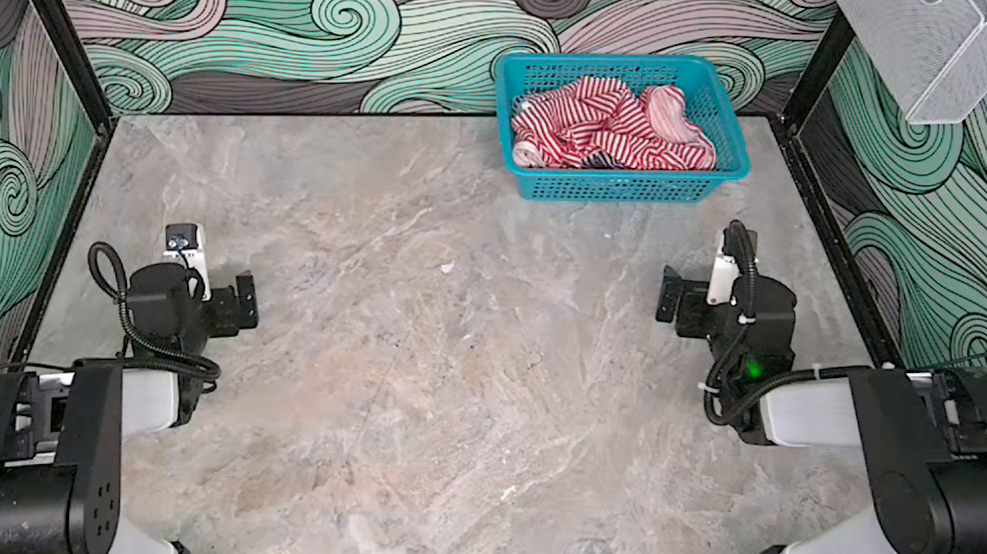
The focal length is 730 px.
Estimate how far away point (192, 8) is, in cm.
112.1
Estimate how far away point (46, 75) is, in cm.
111.1
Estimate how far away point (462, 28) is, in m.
1.141
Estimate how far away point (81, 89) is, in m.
1.194
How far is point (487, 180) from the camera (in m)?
1.152
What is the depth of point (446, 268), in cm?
104.6
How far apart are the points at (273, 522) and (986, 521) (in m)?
0.663
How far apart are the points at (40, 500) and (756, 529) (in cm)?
74.3
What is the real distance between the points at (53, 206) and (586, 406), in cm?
84.4
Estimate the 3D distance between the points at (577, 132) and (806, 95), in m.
0.441
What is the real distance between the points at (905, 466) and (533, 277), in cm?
58.7
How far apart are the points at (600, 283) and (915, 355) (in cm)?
42.6
